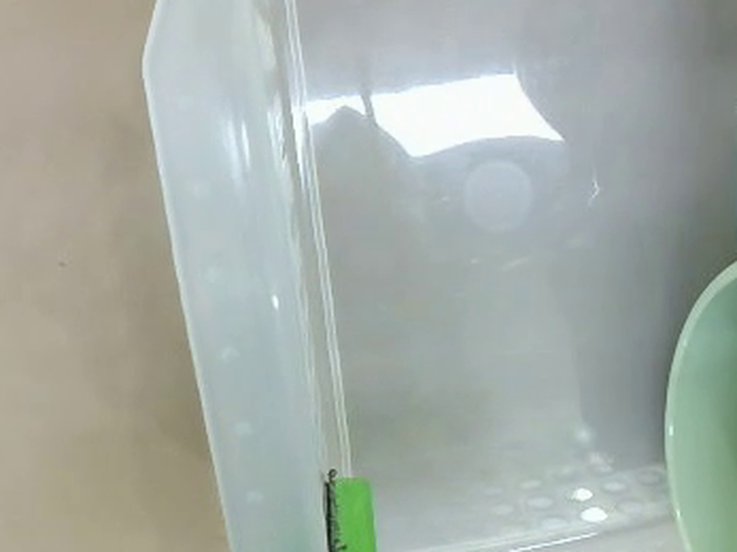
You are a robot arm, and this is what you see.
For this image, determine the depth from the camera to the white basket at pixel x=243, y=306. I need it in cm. The depth is 8.5 cm.
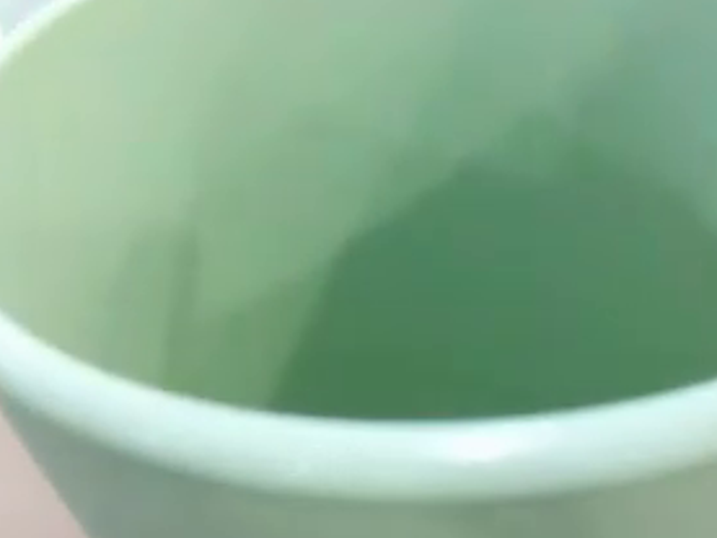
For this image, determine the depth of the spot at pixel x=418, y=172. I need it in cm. The depth is 12.7 cm.
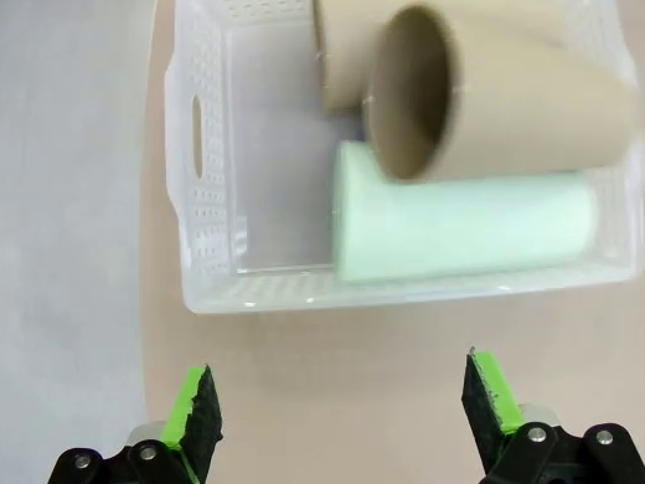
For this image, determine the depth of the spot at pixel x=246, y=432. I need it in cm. The depth is 33.5 cm.
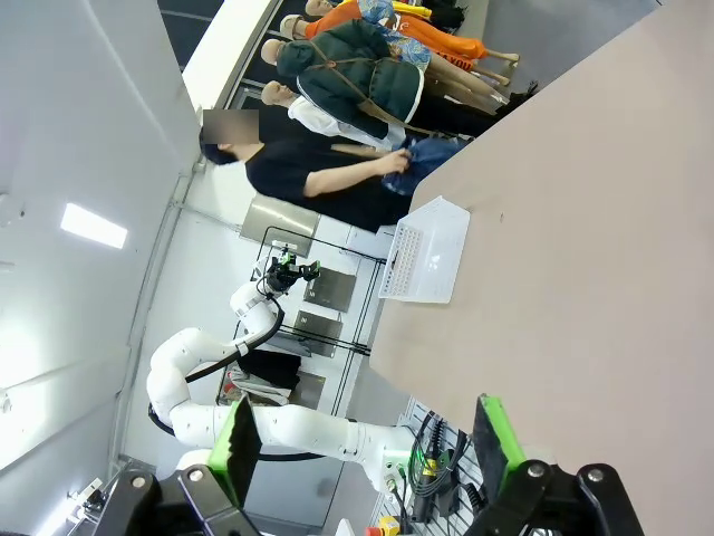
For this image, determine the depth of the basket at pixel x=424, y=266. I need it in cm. The depth is 96.6 cm.
